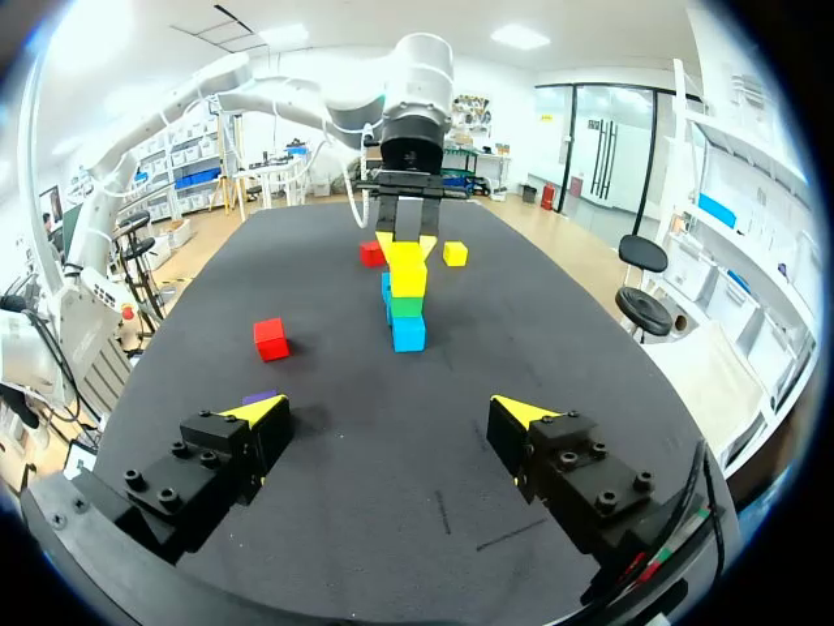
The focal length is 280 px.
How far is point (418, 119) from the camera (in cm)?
25.1
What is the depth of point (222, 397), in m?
0.22
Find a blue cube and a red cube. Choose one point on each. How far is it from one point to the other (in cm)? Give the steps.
Blue cube: pixel (409, 329), depth ≈ 27.0 cm
Red cube: pixel (270, 339), depth ≈ 24.6 cm
Gap across the image ≈ 13.6 cm
Depth gap = 27.0 − 24.6 = 2.4 cm
Distance = √(gap across the image² + depth gap²) = √(13.6² + 2.4²) = 13.8 cm
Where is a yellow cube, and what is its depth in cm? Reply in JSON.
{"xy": [456, 253], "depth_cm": 42.9}
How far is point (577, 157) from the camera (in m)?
3.18
